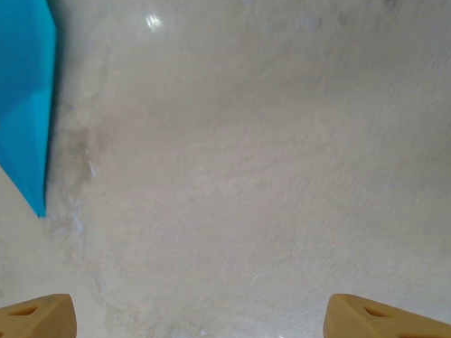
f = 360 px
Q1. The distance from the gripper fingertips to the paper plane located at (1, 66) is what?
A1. about 229 mm

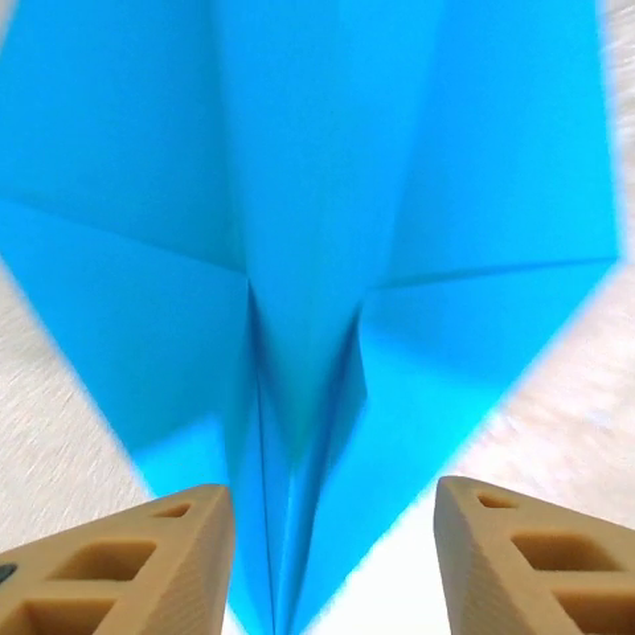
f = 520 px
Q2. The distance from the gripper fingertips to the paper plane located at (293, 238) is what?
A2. about 54 mm

